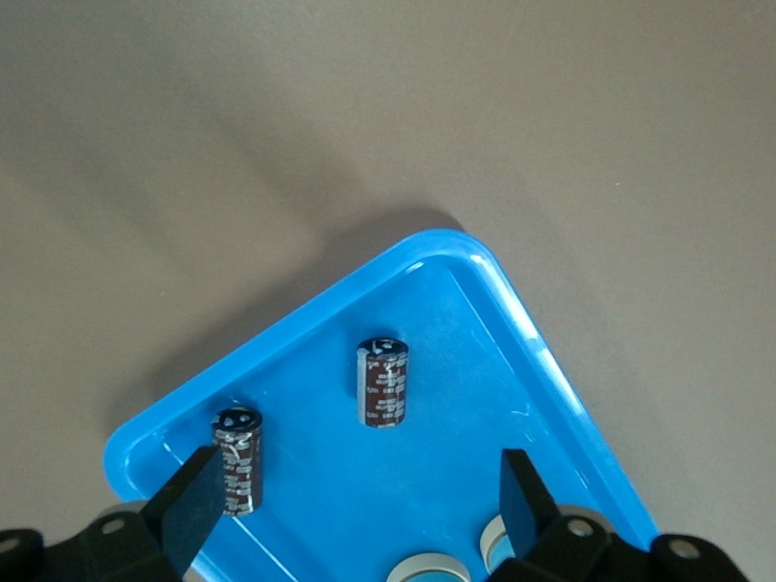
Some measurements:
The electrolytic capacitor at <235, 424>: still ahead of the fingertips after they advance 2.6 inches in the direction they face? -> yes
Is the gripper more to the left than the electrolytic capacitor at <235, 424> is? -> no
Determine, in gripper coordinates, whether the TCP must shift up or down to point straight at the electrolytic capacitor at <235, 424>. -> down
